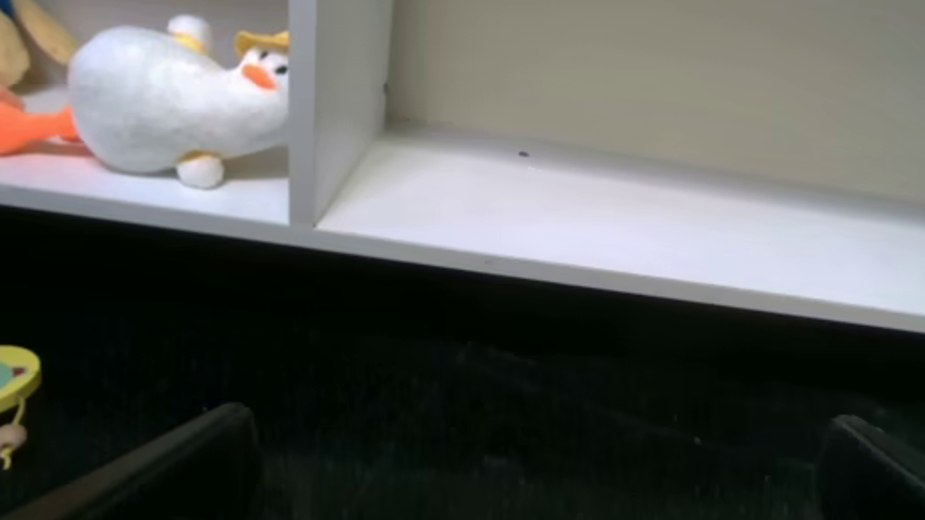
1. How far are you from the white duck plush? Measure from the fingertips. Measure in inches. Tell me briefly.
The distance from the fingertips to the white duck plush is 11.7 inches.
